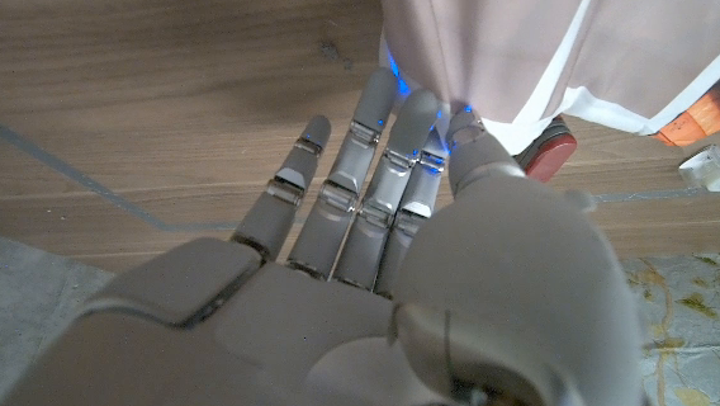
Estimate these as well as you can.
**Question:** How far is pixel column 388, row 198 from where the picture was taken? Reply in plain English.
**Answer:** The distance from the camera to pixel column 388, row 198 is 11.7 centimeters.

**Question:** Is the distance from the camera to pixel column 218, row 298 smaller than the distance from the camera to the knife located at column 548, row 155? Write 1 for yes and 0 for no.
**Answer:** 1

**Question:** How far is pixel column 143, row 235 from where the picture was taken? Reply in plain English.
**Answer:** Measured from the camera, pixel column 143, row 235 is 39.5 centimeters away.

